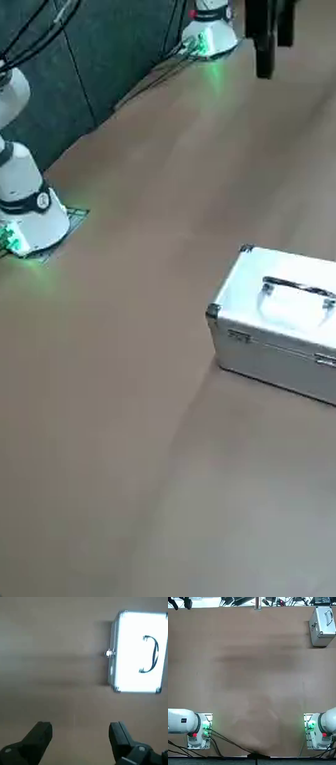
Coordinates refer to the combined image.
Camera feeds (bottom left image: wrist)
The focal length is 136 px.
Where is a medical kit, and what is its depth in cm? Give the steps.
Position in the image: (141, 653)
Edges: (129, 692), (141, 612)
Apparent size = sqrt((141 - 129)**2 + (692 - 612)**2) = 81 px
Real size ~ 25.7 cm
Depth = focal length * real size / apparent size = 136 * 25.7 / 81 = 43.2 cm
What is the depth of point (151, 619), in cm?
41.6
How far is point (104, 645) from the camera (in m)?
0.556
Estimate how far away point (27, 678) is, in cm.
59.1
